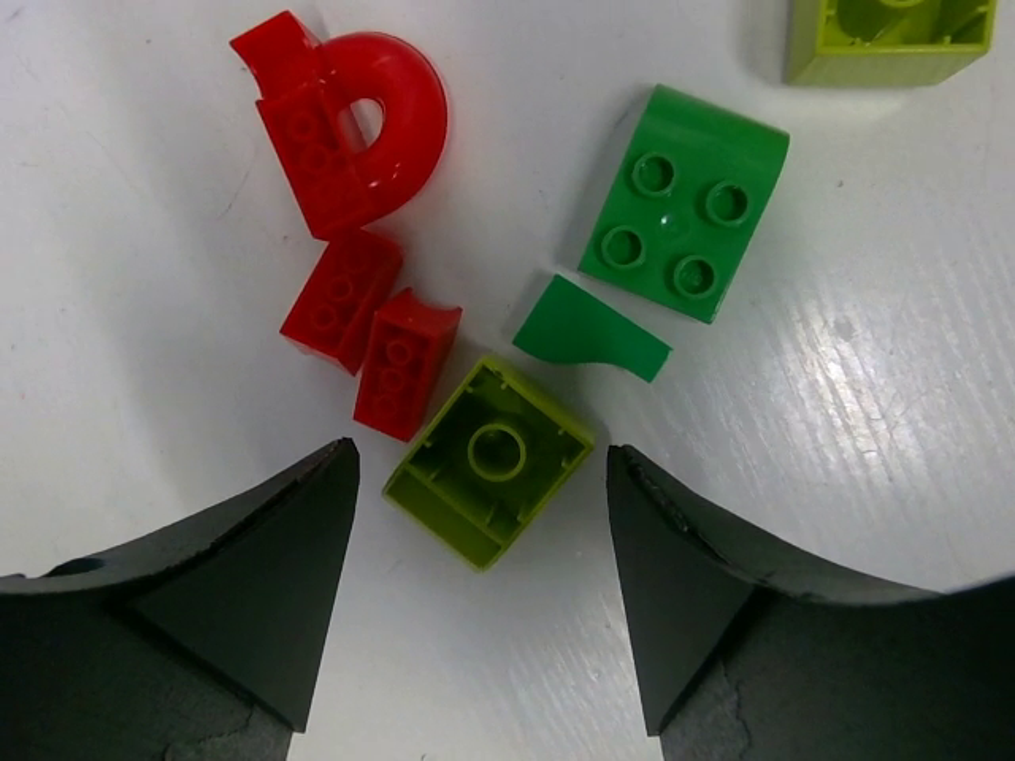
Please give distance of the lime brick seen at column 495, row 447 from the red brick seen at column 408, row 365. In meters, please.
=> The distance is about 0.028 m.
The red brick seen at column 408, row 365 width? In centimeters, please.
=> Around 1.7 cm across.
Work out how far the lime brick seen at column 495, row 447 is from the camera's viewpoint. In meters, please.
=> Close to 0.143 m.
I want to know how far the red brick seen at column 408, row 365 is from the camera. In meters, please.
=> It's about 0.146 m away.
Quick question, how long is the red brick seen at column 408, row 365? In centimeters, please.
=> I'd say 3.3 cm.
